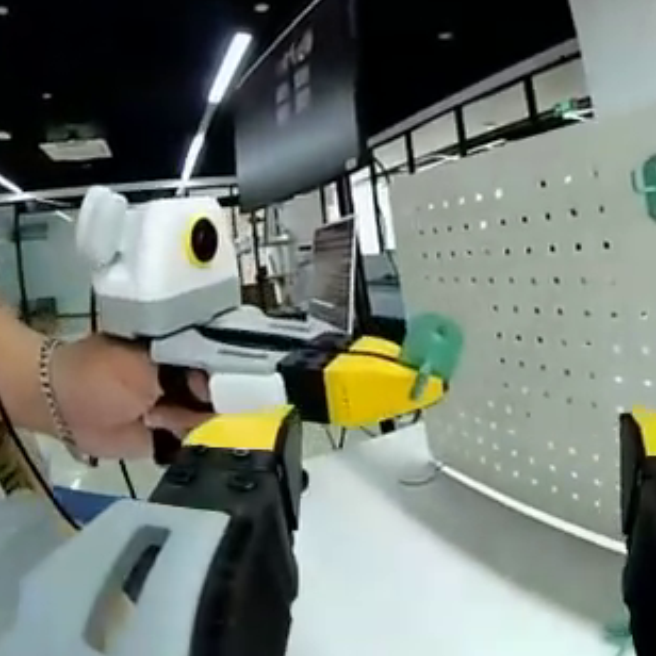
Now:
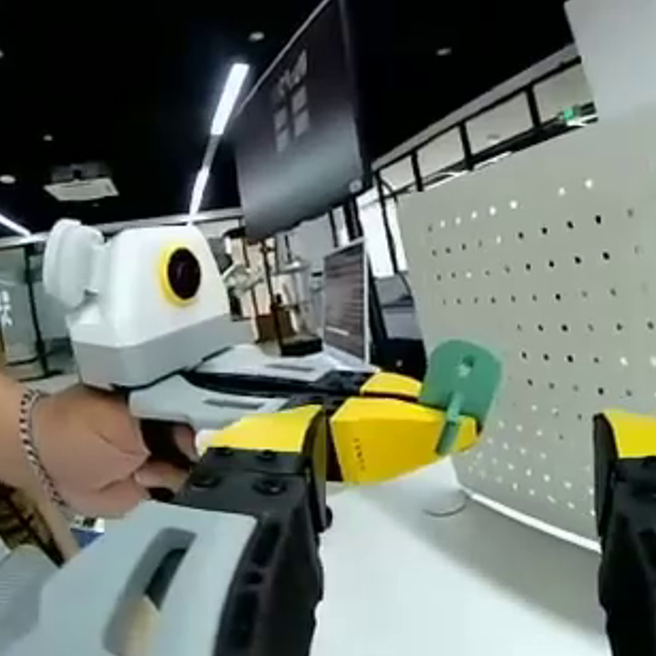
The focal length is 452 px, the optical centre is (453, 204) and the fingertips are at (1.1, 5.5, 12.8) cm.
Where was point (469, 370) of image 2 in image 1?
[441, 338]
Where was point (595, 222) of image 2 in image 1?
[569, 215]
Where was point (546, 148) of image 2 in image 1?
[529, 143]
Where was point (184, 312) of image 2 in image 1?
[202, 273]
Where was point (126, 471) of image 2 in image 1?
[137, 413]
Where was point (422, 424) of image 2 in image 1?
[399, 378]
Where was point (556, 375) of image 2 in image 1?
[527, 355]
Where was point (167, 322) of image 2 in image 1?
[187, 281]
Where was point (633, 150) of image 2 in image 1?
[606, 153]
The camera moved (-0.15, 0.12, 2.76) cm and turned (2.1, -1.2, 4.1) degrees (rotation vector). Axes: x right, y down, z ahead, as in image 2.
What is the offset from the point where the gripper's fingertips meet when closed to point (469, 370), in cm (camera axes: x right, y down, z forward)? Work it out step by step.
In image 1: (441, 338)
Lens distortion: too large to triangulate
Depth by eye ≈ 15.7 cm
Right of the camera ≈ 0.6 cm
Down from the camera ≈ 6.1 cm
Offset = (right, down, depth) − fingertips = (0.6, 6.1, 15.7) − (1.1, 5.5, 12.8) = (-0.5, 0.6, 2.9) cm
Between the fingers? no
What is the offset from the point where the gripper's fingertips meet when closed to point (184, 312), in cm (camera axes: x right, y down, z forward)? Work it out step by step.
In image 1: (202, 273)
Lens distortion: too large to triangulate
Depth by eye ≈ 16.4 cm
Right of the camera ≈ -11.5 cm
Down from the camera ≈ 4.6 cm
Offset = (right, down, depth) − fingertips = (-11.5, 4.6, 16.4) − (1.1, 5.5, 12.8) = (-12.6, -0.9, 3.6) cm
Between the fingers? no
